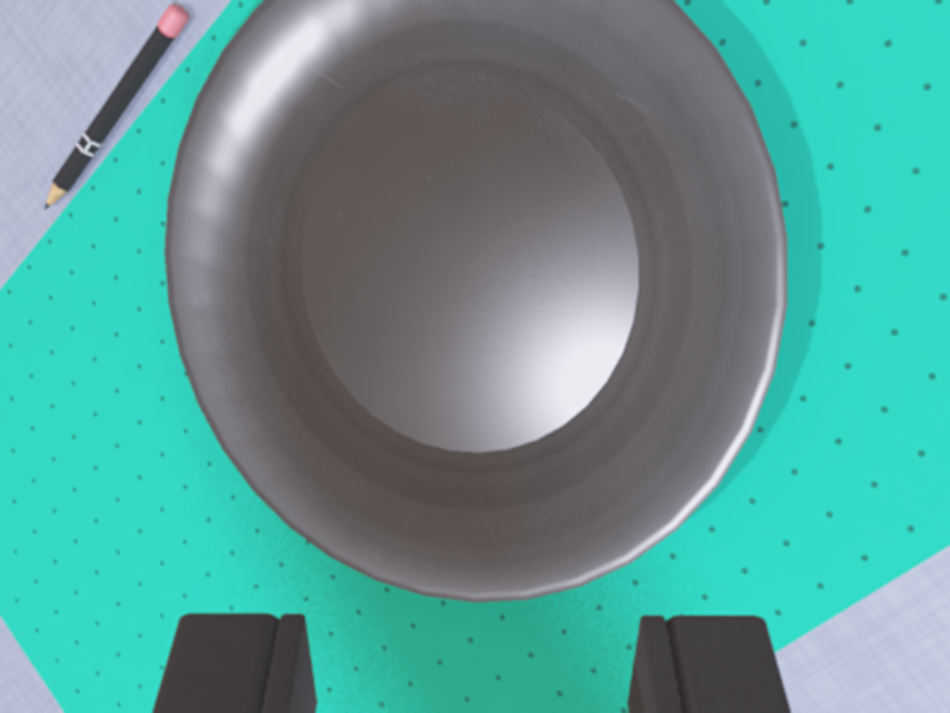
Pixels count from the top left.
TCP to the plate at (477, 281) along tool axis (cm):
19
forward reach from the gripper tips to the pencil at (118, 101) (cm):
26
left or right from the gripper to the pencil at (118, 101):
left
